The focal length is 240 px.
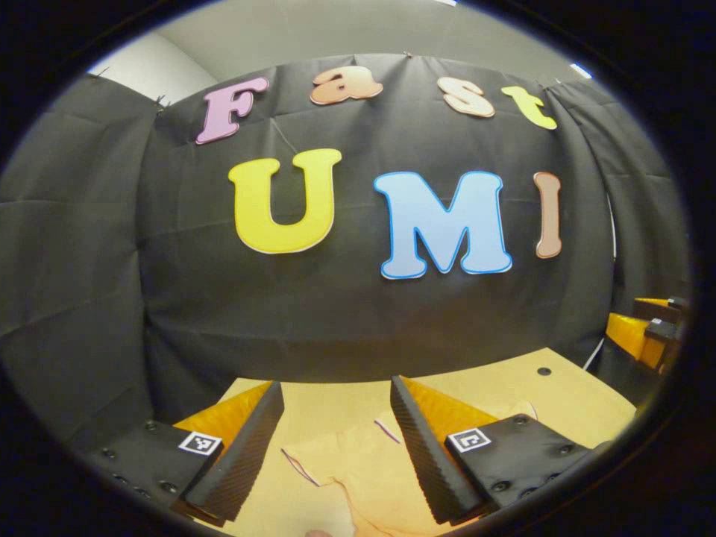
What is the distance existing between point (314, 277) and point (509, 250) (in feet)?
2.07

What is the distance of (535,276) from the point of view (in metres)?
0.68

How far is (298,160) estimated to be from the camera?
0.67 meters

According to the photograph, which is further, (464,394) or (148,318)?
(148,318)

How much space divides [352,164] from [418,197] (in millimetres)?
228

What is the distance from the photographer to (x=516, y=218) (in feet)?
2.15

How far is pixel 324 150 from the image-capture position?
664 mm

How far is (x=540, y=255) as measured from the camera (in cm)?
66.6

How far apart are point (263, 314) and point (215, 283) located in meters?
0.20

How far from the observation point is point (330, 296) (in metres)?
0.67

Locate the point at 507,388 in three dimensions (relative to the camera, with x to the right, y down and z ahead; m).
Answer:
(0.472, 0.410, 0.536)

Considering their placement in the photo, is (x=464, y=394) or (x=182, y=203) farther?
(x=182, y=203)

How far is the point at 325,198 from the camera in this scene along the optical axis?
667mm

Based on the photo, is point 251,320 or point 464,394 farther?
point 251,320

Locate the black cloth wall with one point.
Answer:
(82,246)

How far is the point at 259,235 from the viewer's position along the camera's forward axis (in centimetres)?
66.7

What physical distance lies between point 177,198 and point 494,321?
1223mm

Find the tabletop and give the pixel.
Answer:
(552, 391)

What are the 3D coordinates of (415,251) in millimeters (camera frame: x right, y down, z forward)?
(165, -55, 673)

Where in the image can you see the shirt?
[365,470]
